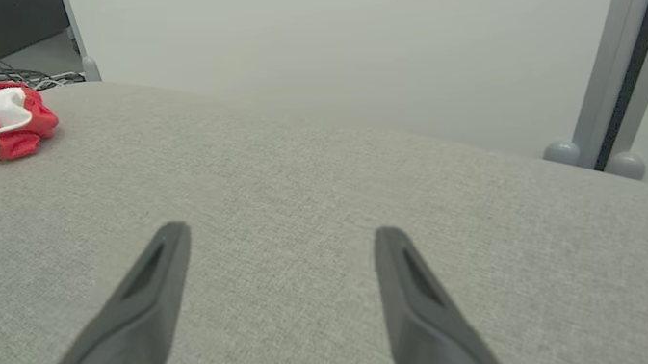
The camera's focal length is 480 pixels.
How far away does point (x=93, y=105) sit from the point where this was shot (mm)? Approx. 500 mm
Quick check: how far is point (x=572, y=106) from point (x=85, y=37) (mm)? Approx. 972 mm
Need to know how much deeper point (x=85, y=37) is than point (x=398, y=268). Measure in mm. Approx. 940 mm
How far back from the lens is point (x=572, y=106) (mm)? Approx. 598 mm
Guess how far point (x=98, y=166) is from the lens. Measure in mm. Approx. 367 mm
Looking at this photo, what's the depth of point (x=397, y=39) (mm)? Approx. 668 mm
